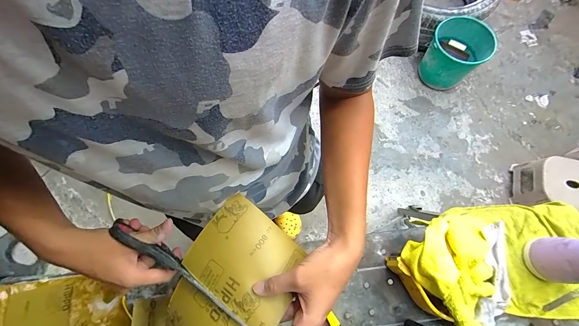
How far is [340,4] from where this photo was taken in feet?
0.572

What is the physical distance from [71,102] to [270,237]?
0.245 meters

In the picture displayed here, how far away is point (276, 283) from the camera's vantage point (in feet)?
0.949

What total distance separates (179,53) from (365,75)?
0.188 metres

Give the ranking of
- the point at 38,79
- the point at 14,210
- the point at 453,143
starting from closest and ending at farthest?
1. the point at 38,79
2. the point at 14,210
3. the point at 453,143

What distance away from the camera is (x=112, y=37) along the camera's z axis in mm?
143

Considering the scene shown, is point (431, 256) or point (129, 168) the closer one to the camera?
point (129, 168)

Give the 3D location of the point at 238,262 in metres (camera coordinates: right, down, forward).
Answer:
(-0.062, 0.122, 0.319)

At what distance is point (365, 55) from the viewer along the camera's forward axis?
0.814 feet

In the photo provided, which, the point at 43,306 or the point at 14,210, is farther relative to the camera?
the point at 43,306

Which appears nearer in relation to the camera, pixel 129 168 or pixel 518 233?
pixel 129 168

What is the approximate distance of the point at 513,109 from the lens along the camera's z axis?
4.351 feet

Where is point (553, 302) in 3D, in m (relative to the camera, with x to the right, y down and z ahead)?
(0.528, 0.279, 0.509)

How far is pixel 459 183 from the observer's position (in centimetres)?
125.9

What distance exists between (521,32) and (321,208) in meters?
1.463

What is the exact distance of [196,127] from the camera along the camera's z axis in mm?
208

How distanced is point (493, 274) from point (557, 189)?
3.517 ft

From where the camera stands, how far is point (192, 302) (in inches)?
12.88

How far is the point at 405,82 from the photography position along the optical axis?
4.553ft

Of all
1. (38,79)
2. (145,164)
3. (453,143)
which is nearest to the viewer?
(38,79)

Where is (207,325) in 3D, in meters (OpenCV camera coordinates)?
(-0.096, 0.190, 0.307)

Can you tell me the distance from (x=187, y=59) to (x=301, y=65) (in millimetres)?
90

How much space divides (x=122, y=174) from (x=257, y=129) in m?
0.137
